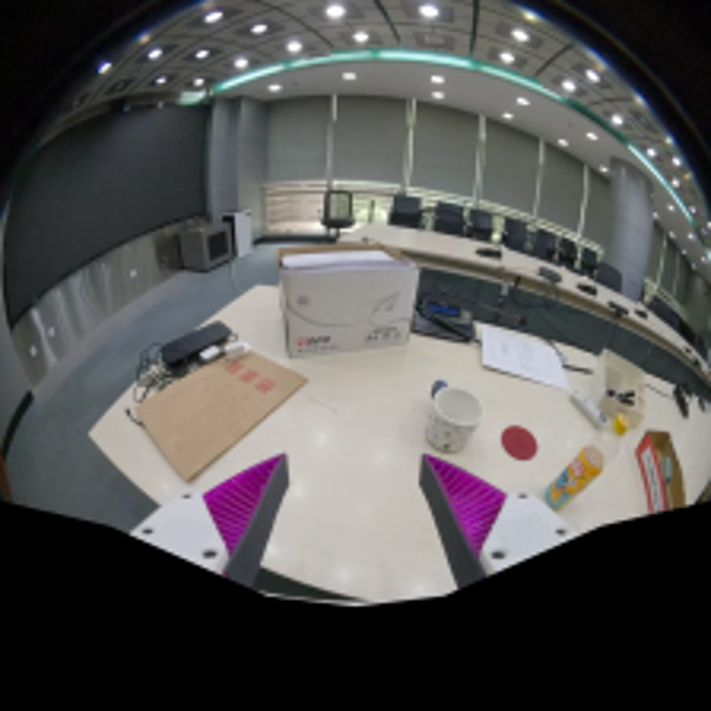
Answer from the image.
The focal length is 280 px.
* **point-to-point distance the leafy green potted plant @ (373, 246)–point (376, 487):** no leafy green potted plant visible
* **distance between point (274, 163) and point (223, 217):** 177 cm
* **white cardboard box (x, y):** (344, 303)
* **point (344, 560) z distance from camera:** 31 cm
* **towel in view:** N
* **flat brown cardboard sheet position in the image:** (217, 411)
* **can see the pale counter:** Y
